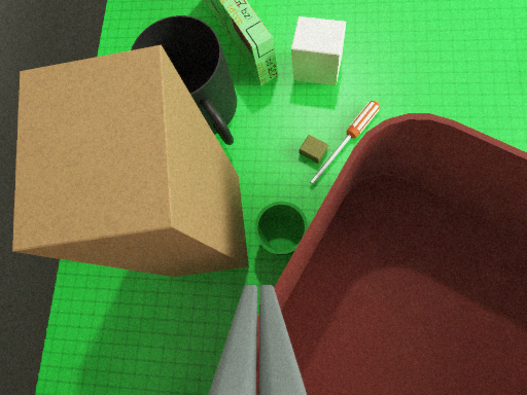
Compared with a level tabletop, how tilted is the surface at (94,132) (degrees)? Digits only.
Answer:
0
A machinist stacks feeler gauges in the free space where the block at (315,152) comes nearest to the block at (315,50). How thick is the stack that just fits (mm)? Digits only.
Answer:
71
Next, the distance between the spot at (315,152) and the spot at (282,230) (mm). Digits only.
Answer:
94
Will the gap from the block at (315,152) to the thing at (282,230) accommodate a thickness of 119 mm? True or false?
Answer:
False
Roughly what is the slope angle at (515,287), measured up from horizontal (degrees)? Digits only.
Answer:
0
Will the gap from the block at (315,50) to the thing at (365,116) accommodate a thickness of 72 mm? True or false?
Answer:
False
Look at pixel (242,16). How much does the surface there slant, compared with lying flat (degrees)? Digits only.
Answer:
0
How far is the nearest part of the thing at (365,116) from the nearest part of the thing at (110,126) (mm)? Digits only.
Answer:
79
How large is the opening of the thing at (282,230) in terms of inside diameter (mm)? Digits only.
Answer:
46
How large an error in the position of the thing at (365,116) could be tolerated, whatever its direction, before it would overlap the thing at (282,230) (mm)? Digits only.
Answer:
41
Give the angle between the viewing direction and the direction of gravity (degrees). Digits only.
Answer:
16
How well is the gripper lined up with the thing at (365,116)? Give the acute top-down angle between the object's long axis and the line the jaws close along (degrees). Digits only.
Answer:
51
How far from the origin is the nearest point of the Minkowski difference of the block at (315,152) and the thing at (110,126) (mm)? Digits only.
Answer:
74
